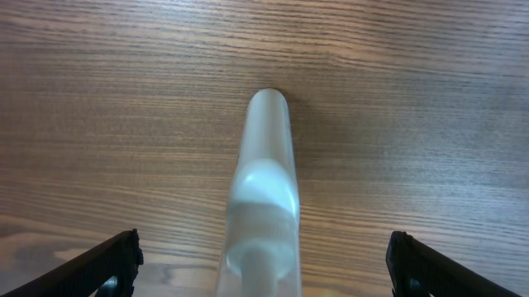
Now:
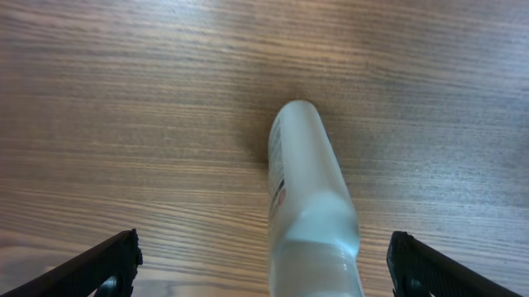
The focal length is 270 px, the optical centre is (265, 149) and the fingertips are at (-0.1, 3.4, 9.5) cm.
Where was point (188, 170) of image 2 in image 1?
[175, 157]
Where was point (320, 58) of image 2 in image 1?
[284, 50]
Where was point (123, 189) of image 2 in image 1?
[118, 176]
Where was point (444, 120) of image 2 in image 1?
[406, 104]
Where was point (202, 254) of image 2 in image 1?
[195, 237]
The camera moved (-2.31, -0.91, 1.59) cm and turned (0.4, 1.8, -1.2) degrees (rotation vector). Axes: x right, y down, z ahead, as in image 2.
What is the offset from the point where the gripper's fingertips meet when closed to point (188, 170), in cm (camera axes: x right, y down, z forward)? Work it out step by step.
Same point in image 1: (175, 157)
Lens distortion: small
With the camera's turn undone = (175, 157) rotated by (-0.4, -1.8, 1.2) degrees = (165, 157)
Parallax in x = 165 - 188 = -23 px
Pixels from centre = 165 - 265 = -100 px
Depth = (focal length × move right - pixels from centre × move ahead) / parallax = (270 × (-2.31) - (-100) × 1.59) / (-23) = (-623.7 - (-159)) / (-23) = -464.7 / (-23) = 20.2 cm
Right of the camera = (x - centre x) × depth / focal length = (188 - 265) × 20.2 / 270 = -5.8 cm
Down from the camera = (y - centre y) × depth / focal length = (170 - 149) × 20.2 / 270 = 1.6 cm
From the fingertips = (right, down, depth) - fingertips = (-5.8, 1.6, 20.2) - (-0.1, 3.4, 9.5) = (-5.7, -1.8, 10.7) cm
Is that point where the fingertips would close? no
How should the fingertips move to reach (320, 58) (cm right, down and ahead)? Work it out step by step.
Same point in image 1: (284, 50)
Lens distortion: small
With the camera's turn undone = (284, 50) rotated by (-0.4, -1.8, 1.2) degrees = (277, 53)
Parallax in x = 277 - 320 = -43 px
Pixels from centre = 277 - 265 = 12 px
Depth = (focal length × move right - pixels from centre × move ahead) / parallax = (270 × (-2.31) - 12 × 1.59) / (-43) = (-623.7 - 19.08) / (-43) = -642.78 / (-43) = 14.9 cm
Right of the camera = (x - centre x) × depth / focal length = (320 - 265) × 14.9 / 270 = 3.0 cm
Down from the camera = (y - centre y) × depth / focal length = (58 - 149) × 14.9 / 270 = -5.0 cm
From the fingertips = (right, down, depth) - fingertips = (3.0, -5.0, 14.9) - (-0.1, 3.4, 9.5) = (3.1, -8.4, 5.4) cm
Is that point where the fingertips would close? no
